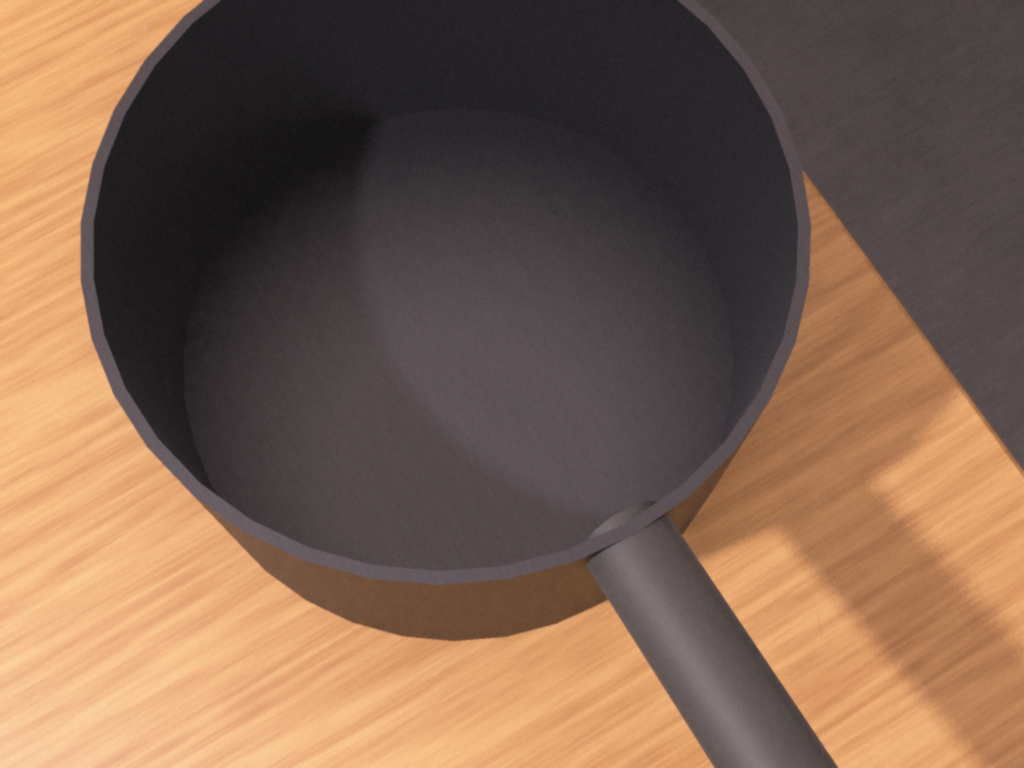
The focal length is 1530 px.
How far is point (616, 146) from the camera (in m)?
0.457
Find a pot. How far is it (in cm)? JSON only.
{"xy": [463, 313], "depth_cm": 44.6}
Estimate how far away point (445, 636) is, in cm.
41.2
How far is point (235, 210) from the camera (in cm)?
45.2
